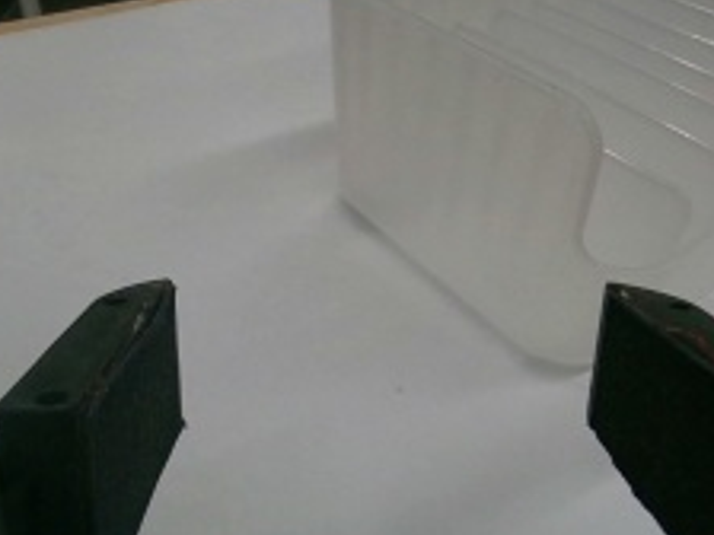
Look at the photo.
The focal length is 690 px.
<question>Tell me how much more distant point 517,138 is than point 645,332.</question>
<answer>Around 10.0 cm</answer>
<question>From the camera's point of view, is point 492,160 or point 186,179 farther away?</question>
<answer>Point 186,179</answer>
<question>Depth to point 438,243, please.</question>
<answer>Around 24.0 cm</answer>
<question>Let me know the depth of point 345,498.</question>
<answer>Around 18.8 cm</answer>
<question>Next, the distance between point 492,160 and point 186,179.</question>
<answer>Around 14.7 cm</answer>
